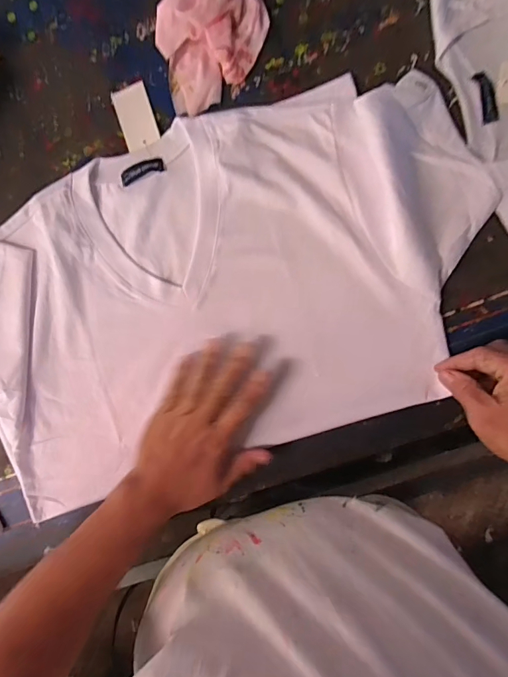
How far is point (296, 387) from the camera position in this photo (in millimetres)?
463

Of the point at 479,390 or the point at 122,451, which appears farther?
the point at 122,451

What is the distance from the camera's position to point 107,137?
1.610 ft

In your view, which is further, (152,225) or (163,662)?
(152,225)

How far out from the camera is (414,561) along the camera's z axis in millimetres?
292

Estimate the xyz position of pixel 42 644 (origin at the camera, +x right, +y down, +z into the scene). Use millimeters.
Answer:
(-188, 274, 301)

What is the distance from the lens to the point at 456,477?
50.30 inches

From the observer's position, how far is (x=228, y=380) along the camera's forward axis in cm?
42.3

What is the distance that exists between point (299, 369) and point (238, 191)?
203 millimetres

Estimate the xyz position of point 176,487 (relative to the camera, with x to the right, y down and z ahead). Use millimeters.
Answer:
(-80, 155, 385)

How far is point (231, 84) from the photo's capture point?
495 millimetres

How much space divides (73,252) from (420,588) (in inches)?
18.03

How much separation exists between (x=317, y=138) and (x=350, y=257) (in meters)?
0.128

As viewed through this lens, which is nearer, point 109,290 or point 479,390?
point 479,390

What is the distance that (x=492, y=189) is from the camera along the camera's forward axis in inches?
18.60

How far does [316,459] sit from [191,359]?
0.189 metres

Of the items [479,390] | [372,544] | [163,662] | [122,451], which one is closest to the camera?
[163,662]

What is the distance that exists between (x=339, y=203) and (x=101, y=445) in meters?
0.379

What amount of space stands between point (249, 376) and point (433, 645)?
0.265 meters

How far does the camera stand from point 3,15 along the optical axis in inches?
19.74

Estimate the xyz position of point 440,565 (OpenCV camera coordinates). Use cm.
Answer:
(13.3, 16.7, 28.7)

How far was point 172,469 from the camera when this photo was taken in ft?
1.280

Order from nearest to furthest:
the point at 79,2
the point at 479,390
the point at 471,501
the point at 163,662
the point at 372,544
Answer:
the point at 163,662 < the point at 372,544 < the point at 479,390 < the point at 79,2 < the point at 471,501
